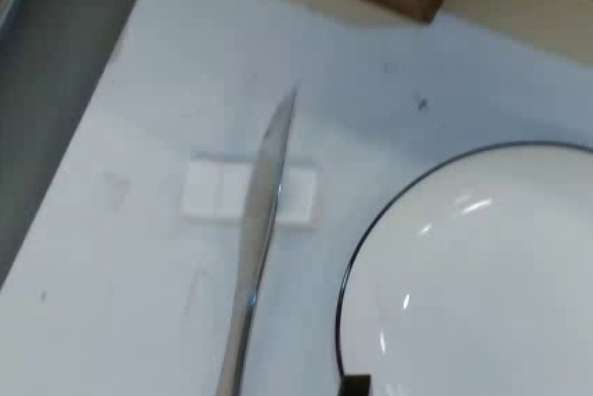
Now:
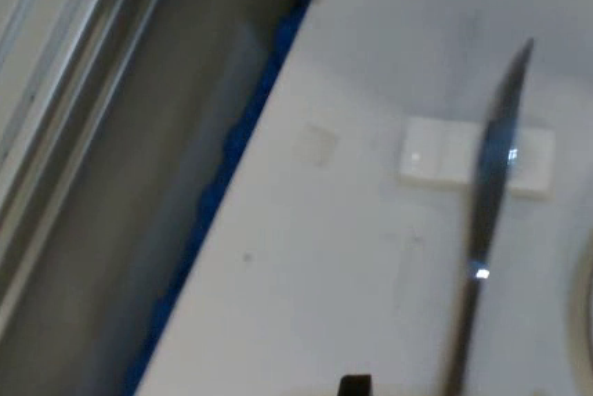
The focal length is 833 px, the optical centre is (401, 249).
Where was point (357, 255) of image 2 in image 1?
[144, 289]
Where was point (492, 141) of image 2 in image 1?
[261, 180]
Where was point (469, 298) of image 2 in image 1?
[245, 324]
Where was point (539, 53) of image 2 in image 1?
[303, 101]
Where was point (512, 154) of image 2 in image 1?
[280, 191]
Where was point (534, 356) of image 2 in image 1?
[302, 375]
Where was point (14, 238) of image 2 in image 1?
out of view
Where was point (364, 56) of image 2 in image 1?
[155, 107]
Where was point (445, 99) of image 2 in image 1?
[227, 144]
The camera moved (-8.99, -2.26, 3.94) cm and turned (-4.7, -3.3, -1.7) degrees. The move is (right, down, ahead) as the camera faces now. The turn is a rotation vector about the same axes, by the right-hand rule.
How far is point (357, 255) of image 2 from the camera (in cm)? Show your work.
In image 1: (144, 289)
Lens distortion: small
With the camera's turn undone = (144, 289) rotated by (4.7, 3.3, 1.7) degrees = (196, 214)
Parallax in x = 196 - 357 = -161 px
Pixels from centre = 196 - 401 = -205 px
Depth = (focal length · move right - pixels from centre · move ahead) / parallax = (833 · (-8.99) - (-205) · 3.94) / (-161) = (-7488.67 - (-807.7)) / (-161) = -6680.97 / (-161) = 41.5 cm
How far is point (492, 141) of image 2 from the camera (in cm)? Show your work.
In image 1: (261, 180)
Lens distortion: small
With the camera's turn undone = (261, 180) rotated by (4.7, 3.3, 1.7) degrees = (312, 108)
Parallax in x = 312 - 492 = -180 px
Pixels from centre = 312 - 401 = -89 px
Depth = (focal length · move right - pixels from centre · move ahead) / parallax = (833 · (-8.99) - (-89) · 3.94) / (-180) = (-7488.67 - (-350.66)) / (-180) = -7138.01 / (-180) = 39.7 cm
